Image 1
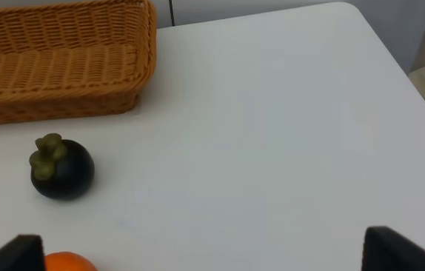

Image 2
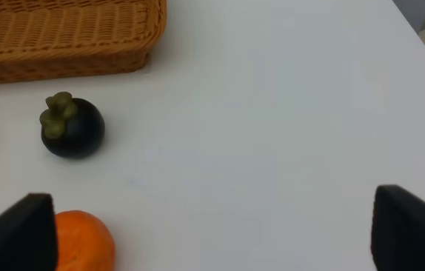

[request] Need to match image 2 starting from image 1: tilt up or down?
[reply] down
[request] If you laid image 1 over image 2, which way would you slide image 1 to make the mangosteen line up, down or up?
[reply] up
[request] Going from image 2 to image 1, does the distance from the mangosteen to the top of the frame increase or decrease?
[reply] increase
